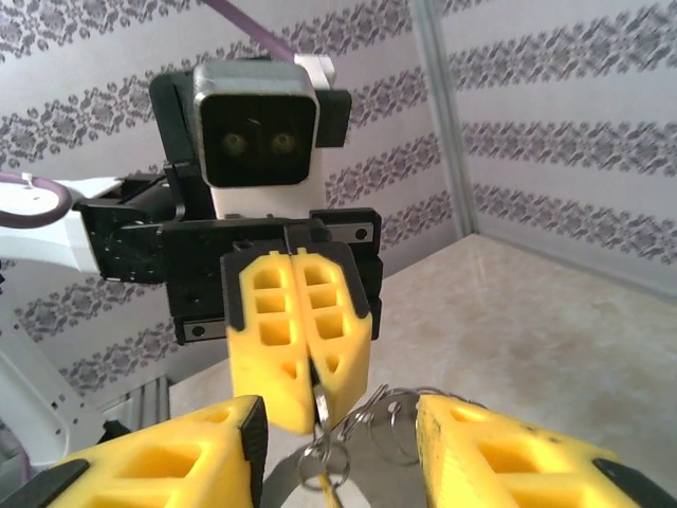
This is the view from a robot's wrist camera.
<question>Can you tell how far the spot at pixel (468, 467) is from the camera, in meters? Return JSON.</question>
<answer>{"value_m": 0.062}</answer>
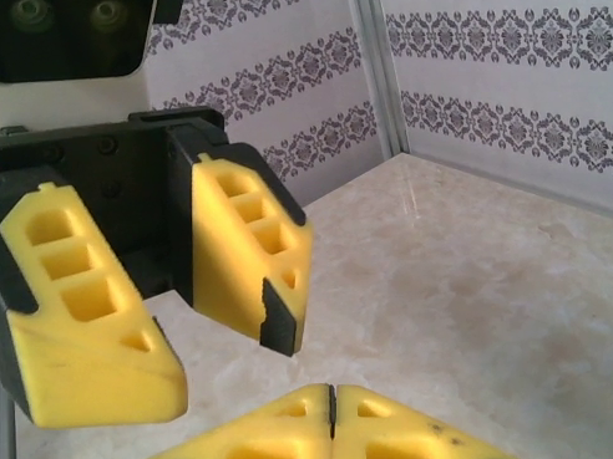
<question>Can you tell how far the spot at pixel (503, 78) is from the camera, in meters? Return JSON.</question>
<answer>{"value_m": 0.666}</answer>
